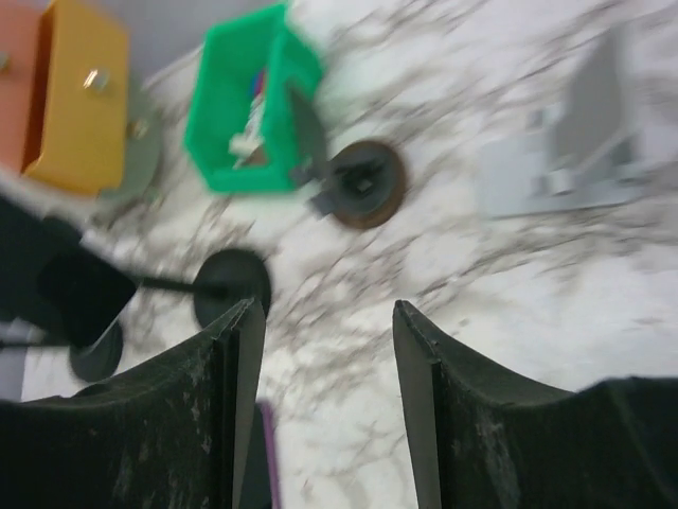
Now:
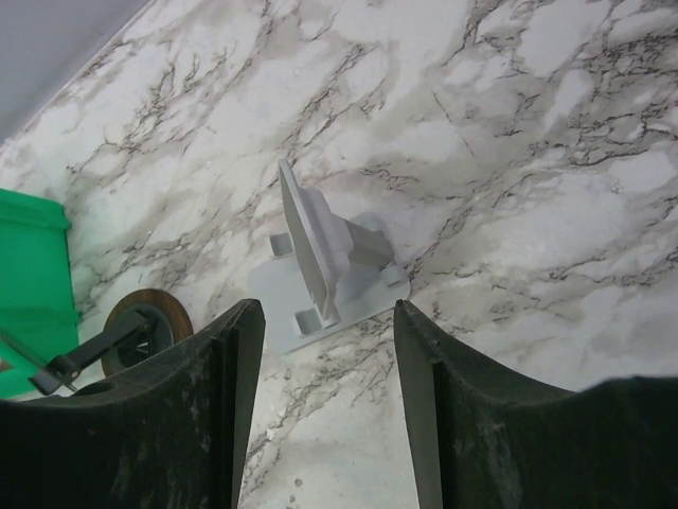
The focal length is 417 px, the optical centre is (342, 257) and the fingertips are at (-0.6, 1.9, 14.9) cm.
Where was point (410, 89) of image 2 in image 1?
out of view
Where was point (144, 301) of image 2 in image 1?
[375, 147]
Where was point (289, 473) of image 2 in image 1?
[458, 313]
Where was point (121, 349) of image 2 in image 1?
[344, 180]
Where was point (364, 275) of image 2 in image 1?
[600, 166]
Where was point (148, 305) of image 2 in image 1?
[378, 151]
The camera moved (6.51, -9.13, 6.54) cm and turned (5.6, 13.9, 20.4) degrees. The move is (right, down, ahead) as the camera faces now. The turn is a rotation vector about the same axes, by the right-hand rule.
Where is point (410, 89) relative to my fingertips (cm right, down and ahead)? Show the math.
Match in image 1: out of view, so can't triangulate
Depth ≈ 29.0 cm
Right of the camera = (x - centre x) × depth / focal length = (410 - 342) × 29.0 / 417 = 4.7 cm
Down from the camera = (y - centre y) × depth / focal length = (89 - 257) × 29.0 / 417 = -11.7 cm
Offset = (right, down, depth) - fingertips = (4.7, -11.7, 29.0) - (-0.6, 1.9, 14.9) = (5.3, -13.6, 14.1) cm
Would the fingertips close on that exact spot? no
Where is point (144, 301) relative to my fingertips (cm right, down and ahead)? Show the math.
Match in image 1: (375, 147)
Lens distortion: small
Corrected for the turn = (375, 147) rotated by (-5.6, -13.9, -20.4) degrees = (242, 201)
Parallax in y = 201 - 301 = -100 px
Pixels from centre = 201 - 257 = -56 px
Depth = (focal length × move down - pixels from centre × move ahead) / parallax = (417 × (-9.13) - (-56) × 6.54) / (-100) = (-3807.21 - (-366.24)) / (-100) = -3440.97 / (-100) = 34.4 cm
Right of the camera ≈ -16.5 cm
Down from the camera ≈ 3.7 cm
Offset = (right, down, depth) - fingertips = (-16.5, 3.7, 34.4) - (-0.6, 1.9, 14.9) = (-15.9, 1.8, 19.5) cm
Would the fingertips close on that exact spot? no
